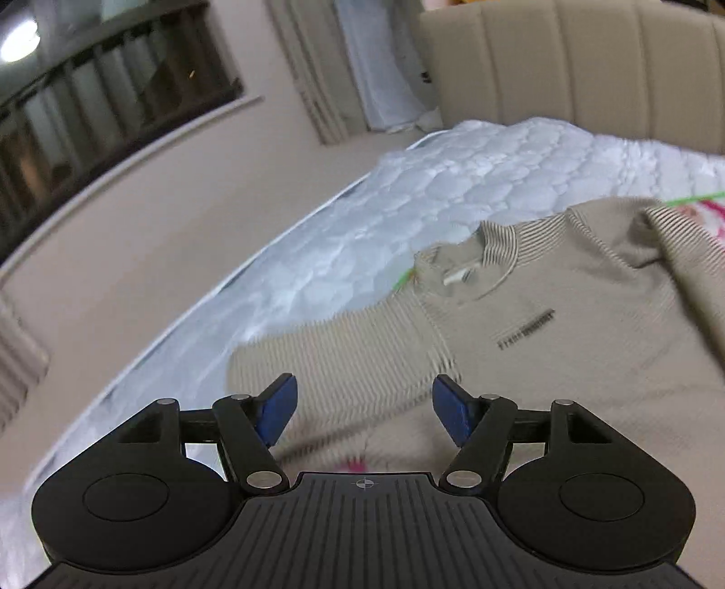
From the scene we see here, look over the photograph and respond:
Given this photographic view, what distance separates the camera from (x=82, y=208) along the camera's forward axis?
0.828 m

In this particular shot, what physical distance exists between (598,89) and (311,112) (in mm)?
1196

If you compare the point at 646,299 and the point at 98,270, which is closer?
the point at 646,299

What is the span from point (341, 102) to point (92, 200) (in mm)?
1109

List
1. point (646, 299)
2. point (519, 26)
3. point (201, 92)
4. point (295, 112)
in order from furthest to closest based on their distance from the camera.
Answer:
point (295, 112) > point (201, 92) > point (519, 26) > point (646, 299)

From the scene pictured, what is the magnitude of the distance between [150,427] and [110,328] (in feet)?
3.180

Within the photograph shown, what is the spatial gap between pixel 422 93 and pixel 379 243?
48.76 inches

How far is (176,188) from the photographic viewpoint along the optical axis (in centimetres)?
107.0

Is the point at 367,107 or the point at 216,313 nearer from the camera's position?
the point at 216,313

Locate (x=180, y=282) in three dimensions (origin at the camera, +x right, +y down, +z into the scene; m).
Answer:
(-0.495, -0.047, 0.820)

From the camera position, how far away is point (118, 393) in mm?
344

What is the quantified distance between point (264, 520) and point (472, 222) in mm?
397

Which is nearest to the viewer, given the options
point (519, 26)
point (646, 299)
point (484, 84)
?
point (646, 299)

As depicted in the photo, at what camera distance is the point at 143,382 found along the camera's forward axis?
344 millimetres

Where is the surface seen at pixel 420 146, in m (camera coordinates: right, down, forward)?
(0.123, -0.339, 0.691)

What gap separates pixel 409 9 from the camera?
40.87 inches

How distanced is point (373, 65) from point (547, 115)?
36.18 inches

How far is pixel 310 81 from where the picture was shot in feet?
4.038

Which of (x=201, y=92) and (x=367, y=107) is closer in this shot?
(x=201, y=92)

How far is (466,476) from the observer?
0.060 meters

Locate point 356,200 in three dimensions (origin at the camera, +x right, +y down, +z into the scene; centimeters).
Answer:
(-1.3, -15.9, 53.0)

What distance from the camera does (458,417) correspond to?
0.106 m

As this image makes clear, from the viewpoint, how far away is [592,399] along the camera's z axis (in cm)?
16.2
